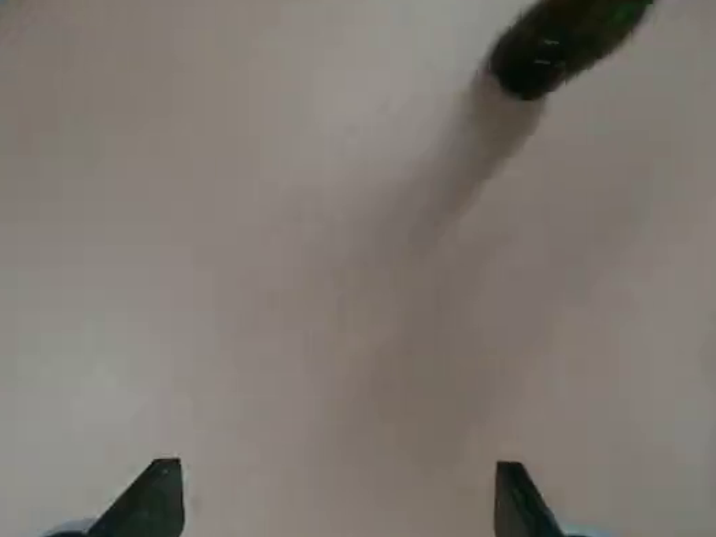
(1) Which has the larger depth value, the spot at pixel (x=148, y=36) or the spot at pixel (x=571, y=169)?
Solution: The spot at pixel (x=571, y=169).
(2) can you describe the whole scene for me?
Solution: a mostly bare, pale pinkish-grey surface fills the view, with soft shadows across it. a dark, rounded object with a hint of green pokes in at the top right, and two dark gripper fingertips show along the bottom edge. the picture is rather blurry.
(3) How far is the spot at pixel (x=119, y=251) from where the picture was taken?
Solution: 0.517 metres.
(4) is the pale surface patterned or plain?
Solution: plain, with soft shadows
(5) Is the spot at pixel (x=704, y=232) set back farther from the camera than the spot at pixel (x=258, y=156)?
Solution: Yes.
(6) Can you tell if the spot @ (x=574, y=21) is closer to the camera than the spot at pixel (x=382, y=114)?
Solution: Yes.
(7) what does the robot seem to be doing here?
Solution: it looks like the open gripper is hovering over a pale surface, maybe about to reach for something, though the exact task isn't clear.
